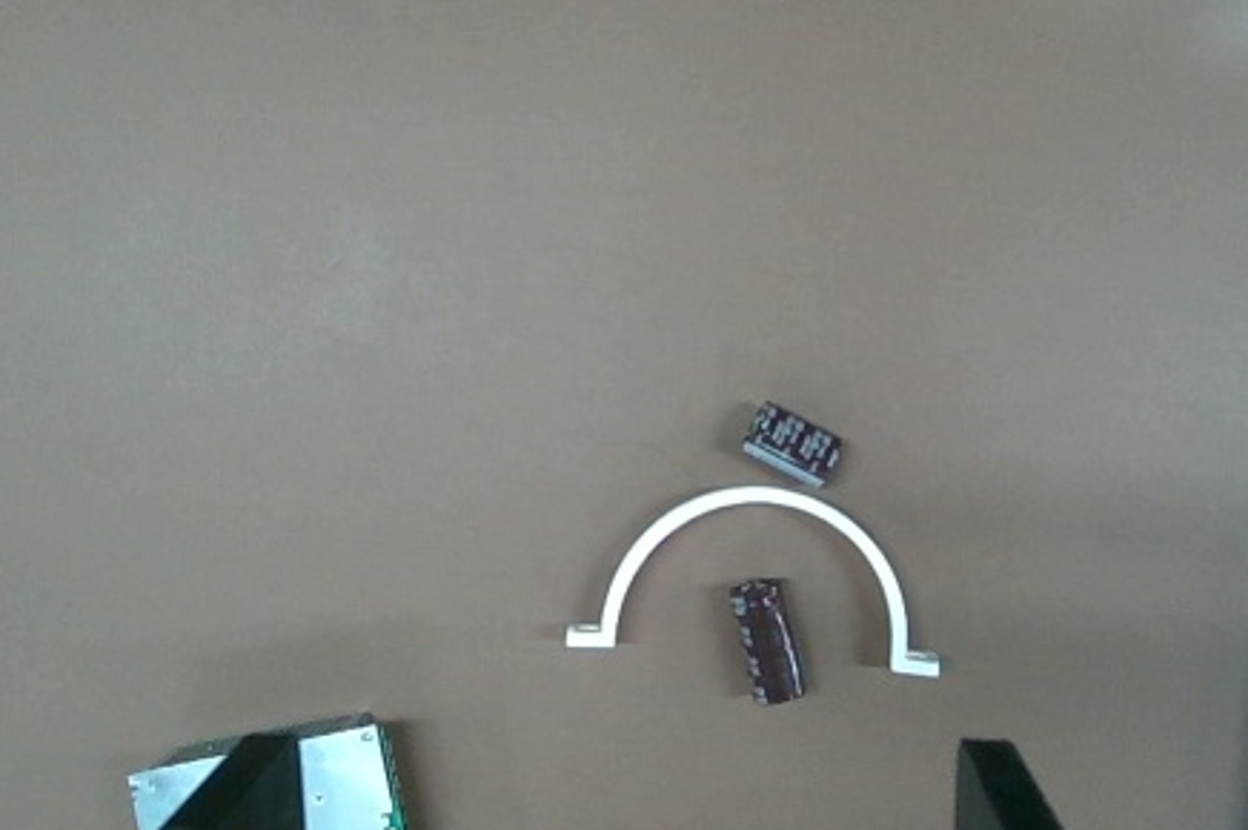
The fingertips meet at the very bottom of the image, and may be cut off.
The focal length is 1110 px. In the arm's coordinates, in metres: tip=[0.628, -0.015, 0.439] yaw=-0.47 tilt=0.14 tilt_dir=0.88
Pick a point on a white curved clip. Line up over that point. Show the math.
White curved clip: at (591, 633)
Spot straight below the gripper: (658, 537)
Offset right in the picture ≈ -0.038 m
Offset up in the picture ≈ -0.052 m
Picture right, in the arm's axes = (cos(yaw), sin(yaw)) = (cos(-0.47), sin(-0.47)) = (0.892, -0.453)
Picture up, in the arm's axes = (-sin(yaw), cos(yaw)) = (0.453, 0.892)
Move = offset right × picture right + offset up × picture up = -0.038 × (0.892, -0.453) + (-0.052) × (0.453, 0.892) = (-0.057, -0.029) m
New position = tip + move = (0.628, -0.015) + (-0.057, -0.029) = (0.571, -0.044) m
Length of the move = √((-0.057)² + (-0.029)²) = 0.064 m
Lined up already (within 0.02 m)? 0.064 ≥ 0.02, so no
